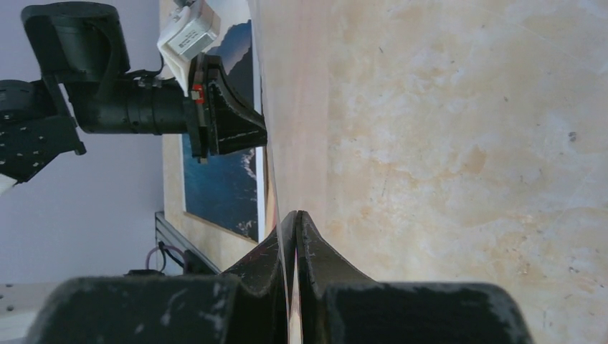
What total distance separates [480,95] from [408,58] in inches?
2.68

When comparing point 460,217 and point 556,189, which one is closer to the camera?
point 556,189

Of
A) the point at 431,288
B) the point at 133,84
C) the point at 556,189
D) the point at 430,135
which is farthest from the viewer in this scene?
the point at 133,84

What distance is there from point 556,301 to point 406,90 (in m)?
0.183

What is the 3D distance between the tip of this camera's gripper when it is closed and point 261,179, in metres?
0.283

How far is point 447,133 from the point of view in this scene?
0.240 meters

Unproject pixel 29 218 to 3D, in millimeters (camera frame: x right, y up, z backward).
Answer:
(-569, -92, -635)

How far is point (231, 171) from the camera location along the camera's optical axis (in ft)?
1.590

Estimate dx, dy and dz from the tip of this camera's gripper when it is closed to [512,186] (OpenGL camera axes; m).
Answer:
(0.147, 0.012, -0.062)

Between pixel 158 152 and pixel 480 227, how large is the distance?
74.0cm

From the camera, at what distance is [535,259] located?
20.6 centimetres

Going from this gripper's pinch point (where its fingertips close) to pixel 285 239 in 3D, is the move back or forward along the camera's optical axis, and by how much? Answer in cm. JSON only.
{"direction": "back", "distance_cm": 4.3}

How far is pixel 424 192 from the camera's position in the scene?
259 millimetres

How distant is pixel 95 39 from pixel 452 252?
1.134ft

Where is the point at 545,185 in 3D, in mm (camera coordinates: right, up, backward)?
(155, -7, -197)

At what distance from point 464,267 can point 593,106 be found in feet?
0.445

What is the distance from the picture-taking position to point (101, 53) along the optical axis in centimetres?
27.0

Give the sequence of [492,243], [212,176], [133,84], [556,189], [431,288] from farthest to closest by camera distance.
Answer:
1. [212,176]
2. [133,84]
3. [492,243]
4. [556,189]
5. [431,288]

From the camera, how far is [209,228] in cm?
57.3

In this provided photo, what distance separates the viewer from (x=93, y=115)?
29.7cm

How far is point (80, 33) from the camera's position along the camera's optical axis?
0.254 m

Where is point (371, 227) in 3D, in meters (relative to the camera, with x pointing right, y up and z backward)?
(0.065, -0.052, -0.304)

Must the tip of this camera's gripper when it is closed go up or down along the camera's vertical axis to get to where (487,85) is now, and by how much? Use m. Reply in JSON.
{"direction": "up", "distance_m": 0.083}

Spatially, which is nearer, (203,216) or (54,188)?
(203,216)

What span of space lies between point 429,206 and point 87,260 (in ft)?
2.608

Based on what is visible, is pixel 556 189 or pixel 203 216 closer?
pixel 556 189

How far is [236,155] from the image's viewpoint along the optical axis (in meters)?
0.471
